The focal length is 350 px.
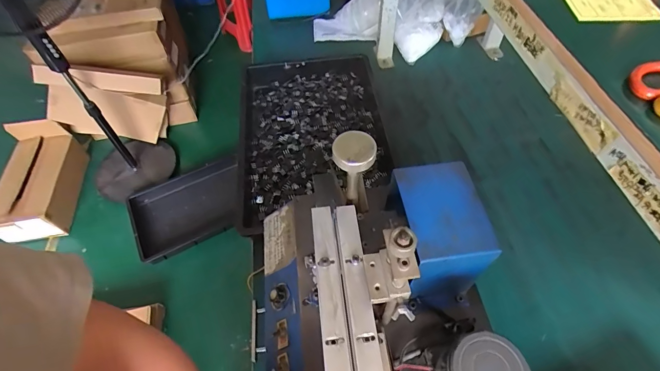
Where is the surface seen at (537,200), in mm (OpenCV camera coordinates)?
(493, 37, 826)

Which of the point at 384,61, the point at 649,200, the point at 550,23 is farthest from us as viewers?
the point at 384,61

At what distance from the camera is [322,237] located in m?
0.417

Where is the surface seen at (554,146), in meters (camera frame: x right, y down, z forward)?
(0.596, -0.104, 0.920)

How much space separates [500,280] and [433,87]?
64.5 centimetres

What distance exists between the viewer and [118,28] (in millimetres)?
1580

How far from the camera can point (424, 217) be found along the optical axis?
0.416 meters

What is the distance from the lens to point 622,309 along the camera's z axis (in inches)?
27.52

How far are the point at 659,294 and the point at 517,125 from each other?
19.90 inches

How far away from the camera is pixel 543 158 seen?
2.944 ft

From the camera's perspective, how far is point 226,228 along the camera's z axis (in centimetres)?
150.0

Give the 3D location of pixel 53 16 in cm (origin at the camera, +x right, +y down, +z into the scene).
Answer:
(-93.1, -57.0, 117.1)

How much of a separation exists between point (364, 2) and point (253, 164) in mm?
721

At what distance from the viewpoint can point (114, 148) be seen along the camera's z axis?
177.4 cm

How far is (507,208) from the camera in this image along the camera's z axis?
32.96 inches

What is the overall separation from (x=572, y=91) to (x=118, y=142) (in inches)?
75.76

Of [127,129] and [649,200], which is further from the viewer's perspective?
[127,129]

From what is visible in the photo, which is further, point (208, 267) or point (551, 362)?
point (208, 267)

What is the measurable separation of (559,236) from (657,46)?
0.429 metres

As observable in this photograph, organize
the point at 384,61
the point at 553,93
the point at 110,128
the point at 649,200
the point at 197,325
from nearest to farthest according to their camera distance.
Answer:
1. the point at 649,200
2. the point at 553,93
3. the point at 384,61
4. the point at 197,325
5. the point at 110,128

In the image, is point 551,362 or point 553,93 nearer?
point 553,93

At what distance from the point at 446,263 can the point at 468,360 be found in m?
0.099

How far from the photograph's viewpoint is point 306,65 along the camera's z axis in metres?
1.060
